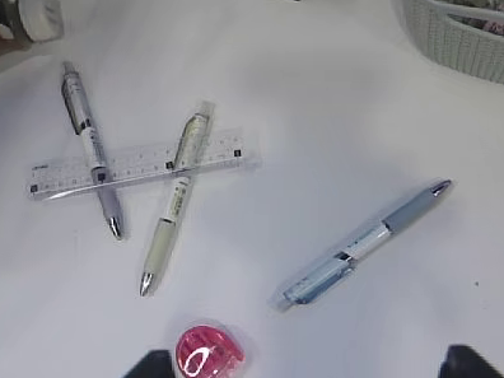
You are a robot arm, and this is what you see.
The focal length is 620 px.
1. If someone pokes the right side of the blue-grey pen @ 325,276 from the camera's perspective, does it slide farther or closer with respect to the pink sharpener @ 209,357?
Closer
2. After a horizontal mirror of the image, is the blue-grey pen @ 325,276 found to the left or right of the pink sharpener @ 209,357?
Left
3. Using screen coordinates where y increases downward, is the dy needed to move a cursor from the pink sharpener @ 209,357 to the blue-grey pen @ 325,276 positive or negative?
Negative
